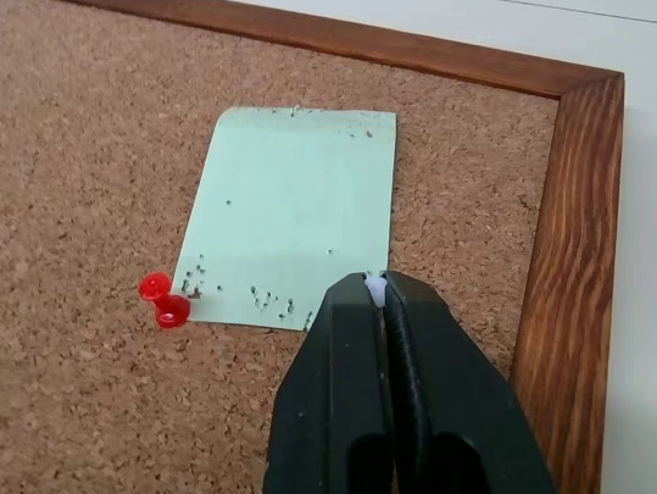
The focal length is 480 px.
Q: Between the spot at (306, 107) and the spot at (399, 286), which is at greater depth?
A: spot at (306, 107)
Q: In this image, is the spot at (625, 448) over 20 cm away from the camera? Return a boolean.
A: false
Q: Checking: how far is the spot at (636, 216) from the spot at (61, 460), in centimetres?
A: 15.5
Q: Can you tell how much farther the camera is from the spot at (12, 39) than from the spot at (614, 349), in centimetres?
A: 6.2
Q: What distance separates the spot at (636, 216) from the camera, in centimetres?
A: 13.7
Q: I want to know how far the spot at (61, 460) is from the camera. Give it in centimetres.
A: 9.1
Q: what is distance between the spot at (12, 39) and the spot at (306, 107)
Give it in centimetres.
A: 11.9
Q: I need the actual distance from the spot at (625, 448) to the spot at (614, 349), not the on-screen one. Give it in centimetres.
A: 2.3
